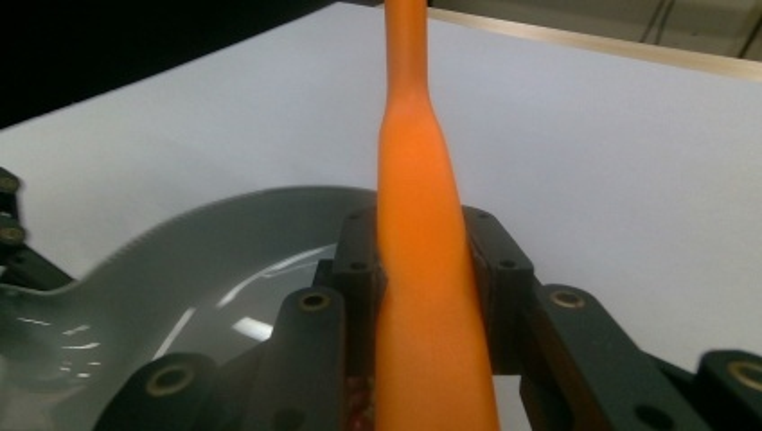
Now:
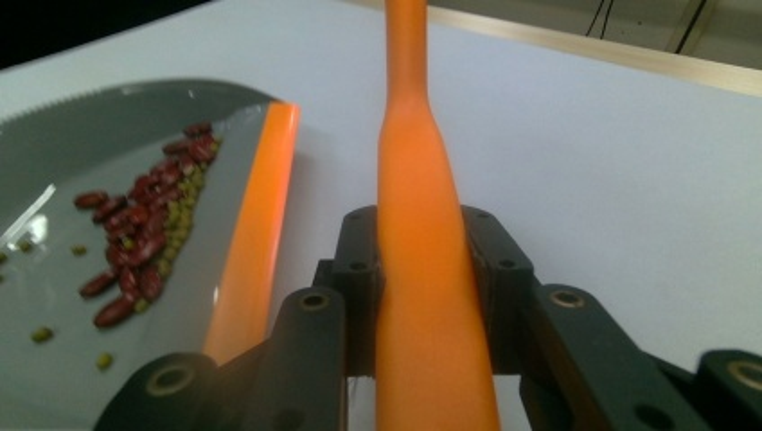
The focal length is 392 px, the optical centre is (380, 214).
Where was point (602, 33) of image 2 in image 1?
[657, 40]
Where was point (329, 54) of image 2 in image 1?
[434, 70]
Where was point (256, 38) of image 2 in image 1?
[352, 54]
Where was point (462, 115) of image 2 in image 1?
[596, 135]
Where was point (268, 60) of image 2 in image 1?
[373, 76]
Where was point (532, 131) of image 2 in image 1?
[678, 153]
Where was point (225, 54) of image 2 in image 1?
[327, 70]
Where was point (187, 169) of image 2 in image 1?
moved
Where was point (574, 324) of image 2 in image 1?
on the gripper
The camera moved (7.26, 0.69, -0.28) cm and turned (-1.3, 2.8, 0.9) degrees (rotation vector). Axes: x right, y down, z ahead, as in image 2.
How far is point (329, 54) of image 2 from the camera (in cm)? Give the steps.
In image 1: (434, 70)
Lens distortion: small
With the camera's turn undone = (434, 70) rotated by (1.3, -2.8, -0.9) degrees = (413, 60)
Disparity in x = 413 - 329 = 84 px
Pixels from centre = 413 - 380 = 33 px
Depth = (focal length · move right - pixels from centre · move ahead) / disparity = (392 · 7.26 - 33 · (-0.28)) / 84 = (2845.92 - (-9.24)) / 84 = 2855.16 / 84 = 34.0 cm
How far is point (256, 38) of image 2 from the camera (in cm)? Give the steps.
In image 1: (352, 54)
Lens distortion: small
With the camera's turn undone = (352, 54) rotated by (1.3, -2.8, -0.9) degrees = (330, 43)
Disparity in x = 330 - 256 = 74 px
Pixels from centre = 330 - 380 = -50 px
Depth = (focal length · move right - pixels from centre · move ahead) / disparity = (392 · 7.26 - (-50) · (-0.28)) / 74 = (2845.92 - 14) / 74 = 2831.92 / 74 = 38.3 cm
